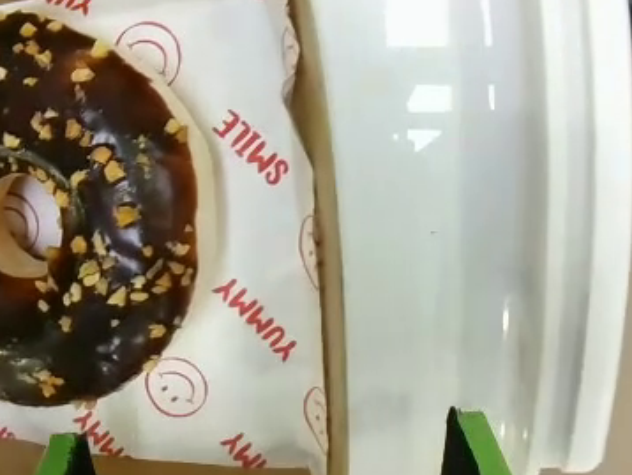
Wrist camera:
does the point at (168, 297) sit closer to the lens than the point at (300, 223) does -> yes
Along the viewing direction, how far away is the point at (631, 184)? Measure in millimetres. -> ~125 millimeters
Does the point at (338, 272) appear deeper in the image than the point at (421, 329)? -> no
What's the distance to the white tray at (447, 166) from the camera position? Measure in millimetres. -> ~147 millimeters
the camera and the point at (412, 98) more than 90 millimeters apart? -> yes
